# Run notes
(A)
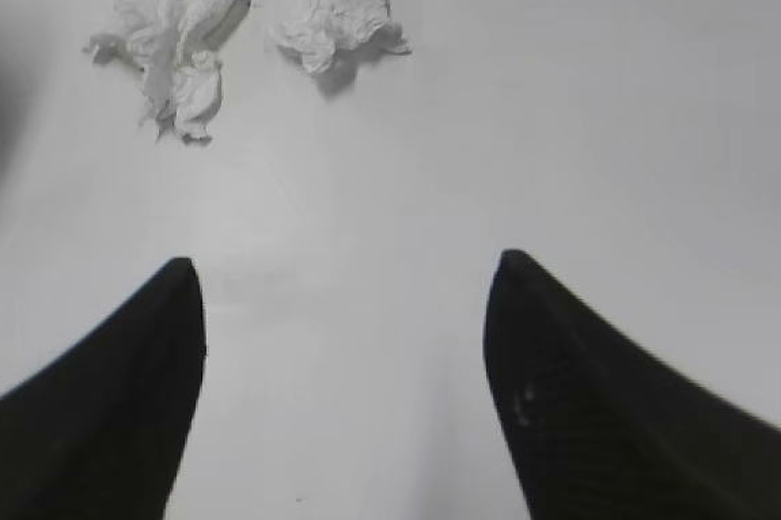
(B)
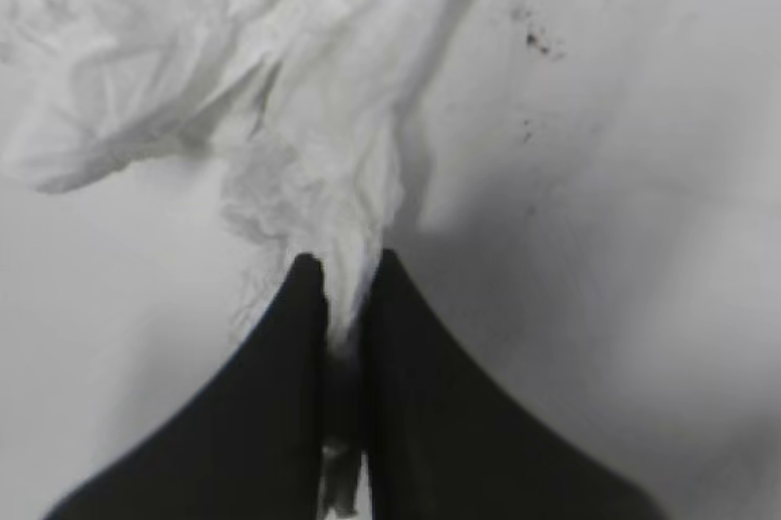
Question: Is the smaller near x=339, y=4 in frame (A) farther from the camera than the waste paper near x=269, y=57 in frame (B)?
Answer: yep

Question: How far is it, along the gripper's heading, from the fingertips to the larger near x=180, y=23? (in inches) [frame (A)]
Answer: 10 inches

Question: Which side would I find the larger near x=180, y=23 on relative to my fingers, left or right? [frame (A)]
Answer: left

